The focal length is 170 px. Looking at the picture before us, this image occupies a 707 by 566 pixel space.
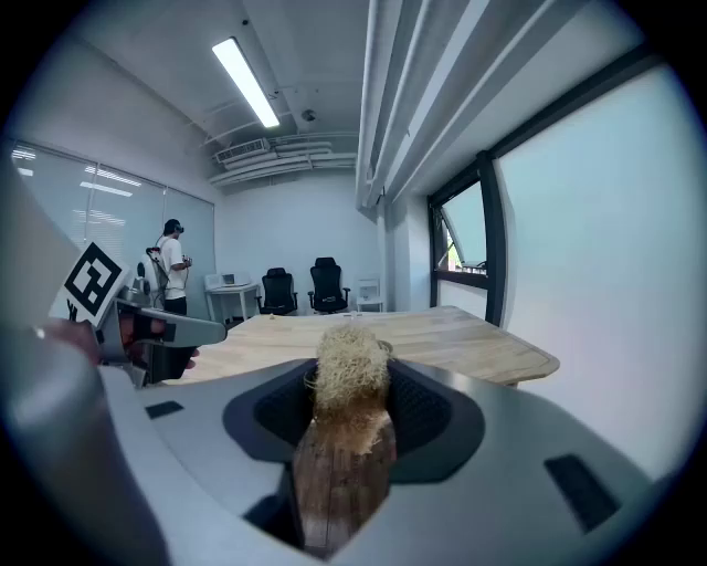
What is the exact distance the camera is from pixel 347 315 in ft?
3.35

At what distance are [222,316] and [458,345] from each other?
12.106 ft

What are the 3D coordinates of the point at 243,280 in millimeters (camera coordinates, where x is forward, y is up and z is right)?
(2730, -21, -2031)

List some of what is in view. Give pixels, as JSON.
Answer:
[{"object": "person", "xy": [172, 265]}]

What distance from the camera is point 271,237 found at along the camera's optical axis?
2.82 m

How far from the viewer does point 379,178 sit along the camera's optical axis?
1.71 metres

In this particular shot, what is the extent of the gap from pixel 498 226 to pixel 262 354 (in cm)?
146.2

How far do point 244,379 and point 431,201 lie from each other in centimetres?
210.4

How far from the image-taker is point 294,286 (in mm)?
2884

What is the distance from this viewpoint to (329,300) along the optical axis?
8.846 ft

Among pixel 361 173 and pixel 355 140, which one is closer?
pixel 361 173

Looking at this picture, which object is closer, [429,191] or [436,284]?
[429,191]

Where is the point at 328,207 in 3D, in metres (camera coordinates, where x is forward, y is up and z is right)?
(2.829, 1.291, -0.457)

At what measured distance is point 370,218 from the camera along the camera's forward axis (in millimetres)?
2863

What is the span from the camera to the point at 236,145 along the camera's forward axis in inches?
72.05

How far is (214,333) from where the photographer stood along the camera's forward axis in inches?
6.01

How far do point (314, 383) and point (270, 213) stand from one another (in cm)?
337.0

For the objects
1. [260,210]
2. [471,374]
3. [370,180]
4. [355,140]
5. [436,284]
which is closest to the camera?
[471,374]
